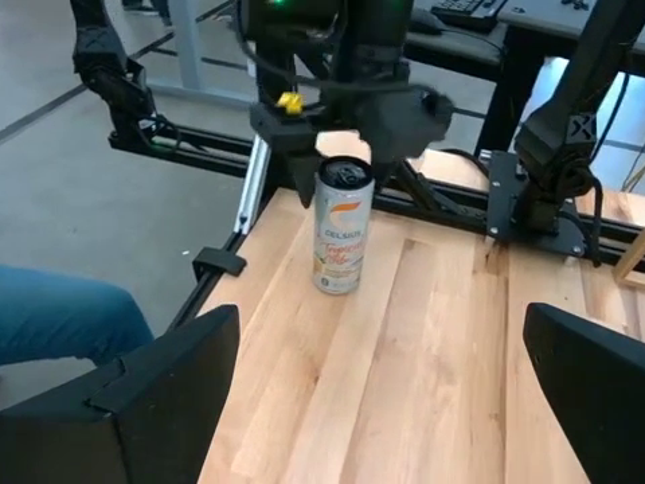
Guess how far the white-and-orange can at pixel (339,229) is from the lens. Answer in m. It's 0.432 metres away.
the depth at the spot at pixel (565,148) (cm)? Close to 47.4 centimetres.
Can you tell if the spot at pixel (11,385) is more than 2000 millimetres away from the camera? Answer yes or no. no
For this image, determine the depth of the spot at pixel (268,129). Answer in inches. 13.2 inches from the camera.
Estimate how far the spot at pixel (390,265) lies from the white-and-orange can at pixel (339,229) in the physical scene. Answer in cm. Roughly 13.8 centimetres in a straight line.
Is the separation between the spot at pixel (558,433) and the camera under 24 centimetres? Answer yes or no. no
